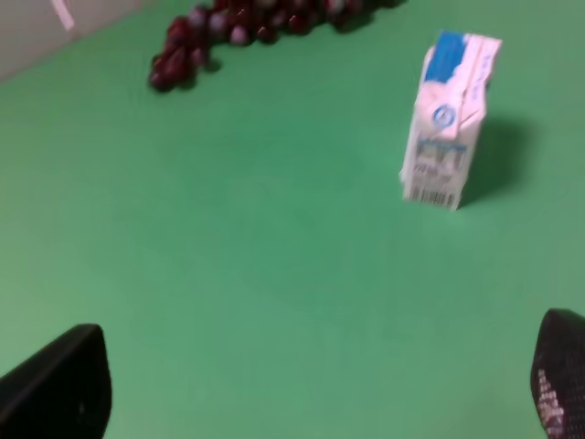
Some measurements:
Operator: What is the depth value of the point at (386, 380)?
Robot: 0.354 m
Operator: In terms of distance from the camera, by what margin does the point at (220, 126) exceed the point at (409, 393)?
Robot: 0.123 m
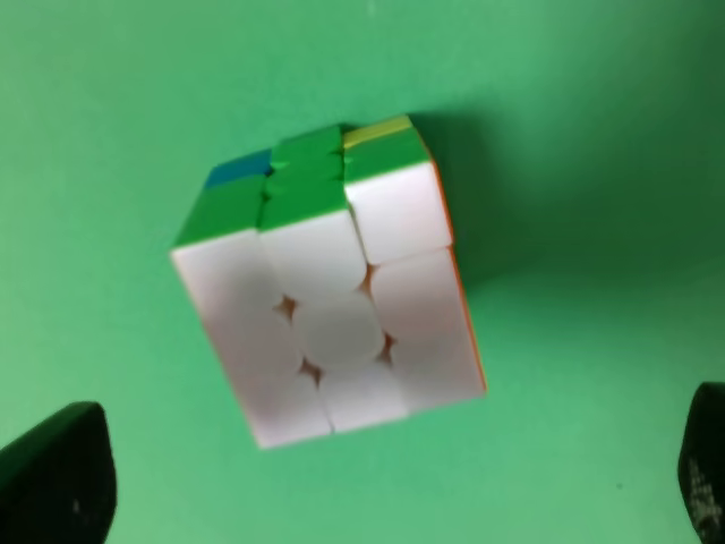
Operator: What is the depth value of the point at (630, 45)?
Robot: 0.185 m
Operator: In terms of distance from the camera, by what margin does the point at (239, 511) exceed the point at (47, 222)?
Robot: 0.051 m
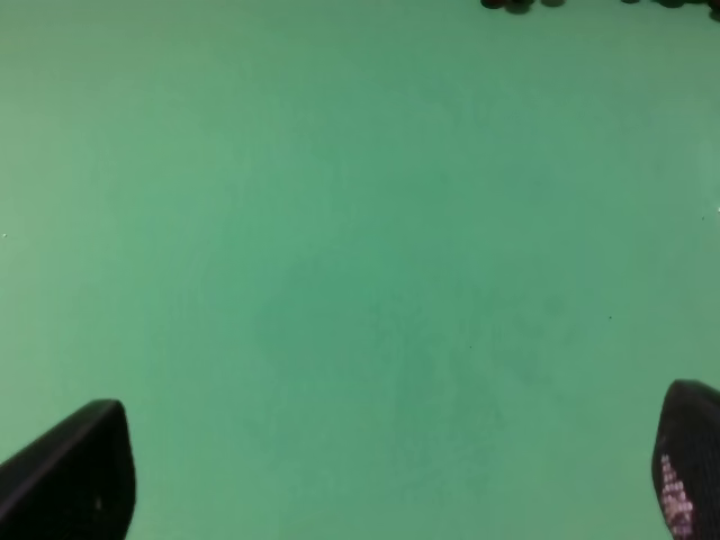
Operator: What is the depth value of the point at (347, 89)?
Robot: 0.493 m
Operator: In terms of distance from the camera, by what margin does the point at (41, 115) exceed the point at (614, 315)?
Robot: 0.104 m
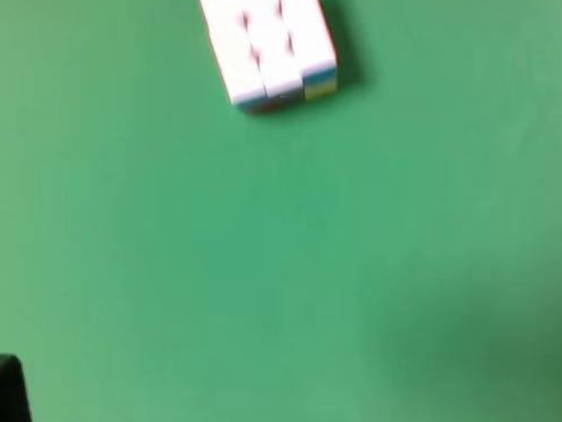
Operator: What is the depth value of the point at (5, 127)?
Robot: 0.392 m
